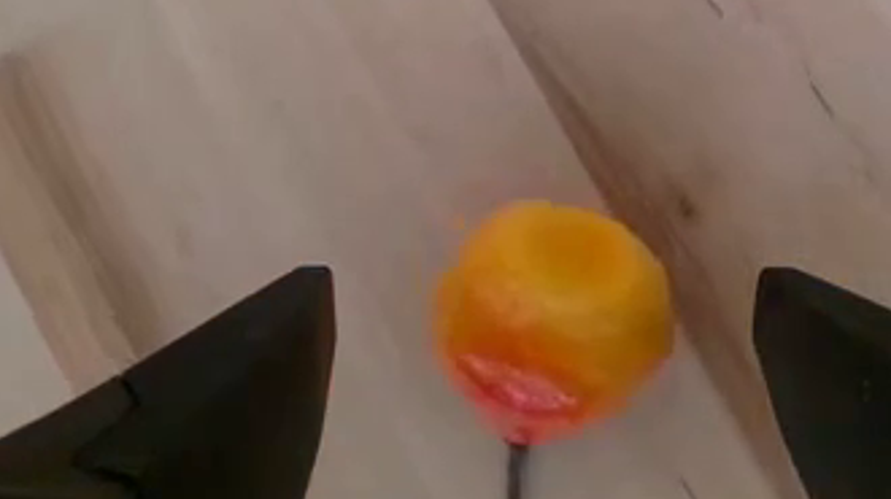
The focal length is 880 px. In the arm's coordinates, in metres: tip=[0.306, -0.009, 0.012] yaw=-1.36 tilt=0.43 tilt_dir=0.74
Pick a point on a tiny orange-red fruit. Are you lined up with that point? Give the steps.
Tiny orange-red fruit: pixel (552, 316)
Spot straight below the gripper: (552, 313)
Offset right in the image ≈ 0.001 m
Offset up in the image ≈ 0.000 m
Image right, in the arm's axes = (cos(yaw), sin(yaw)) = (cos(-1.36), sin(-1.36)) = (0.209, -0.978)
Image up, in the arm's axes = (-sin(yaw), cos(yaw)) = (0.978, 0.209)
Move = offset right * image right + offset up * image up = 0.001 * (0.209, -0.978) + 0.000 * (0.978, 0.209) = (0.000, -0.001) m
Target = tip + move = (0.306, -0.009) + (0.000, -0.001) = (0.306, -0.010) m
Length of the move = sqrt(0.000^2 + (-0.001)^2) = 0.001 m
Lined up (within 0.02 m)? 0.001 < 0.02, so yes
